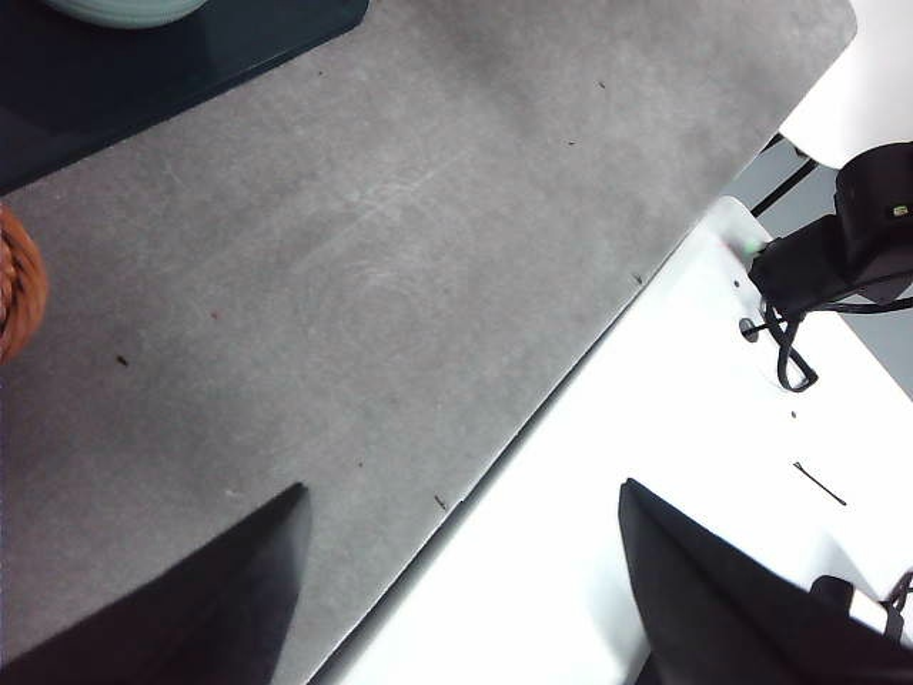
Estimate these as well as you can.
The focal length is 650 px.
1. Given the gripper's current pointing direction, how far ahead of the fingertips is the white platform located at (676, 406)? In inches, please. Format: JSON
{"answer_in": 11.0}
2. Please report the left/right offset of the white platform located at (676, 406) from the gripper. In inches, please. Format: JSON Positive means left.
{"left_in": -5.4}
